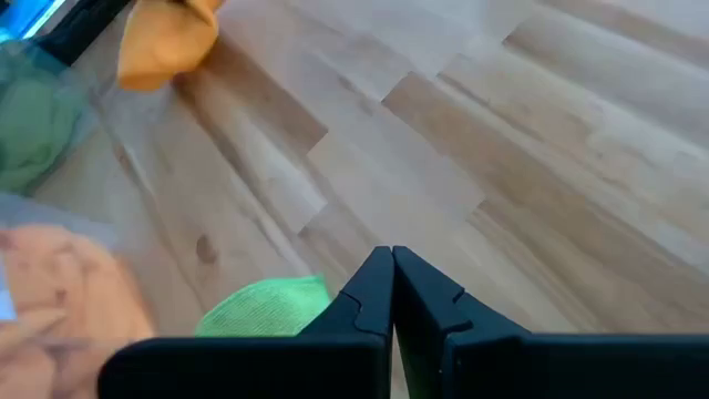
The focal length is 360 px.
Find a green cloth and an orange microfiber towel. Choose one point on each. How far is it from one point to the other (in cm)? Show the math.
Green cloth: pixel (274, 306), depth ≈ 22.8 cm
Orange microfiber towel: pixel (171, 33), depth ≈ 38.1 cm
Gap in the image plane ≈ 28.6 cm
Depth gap = 38.1 − 22.8 = 15.3 cm
Total distance = √(gap in the image plane² + depth gap²) = √(28.6² + 15.3²) = 32.4 cm
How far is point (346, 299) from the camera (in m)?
0.07
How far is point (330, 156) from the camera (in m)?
0.30
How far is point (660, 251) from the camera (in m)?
0.19
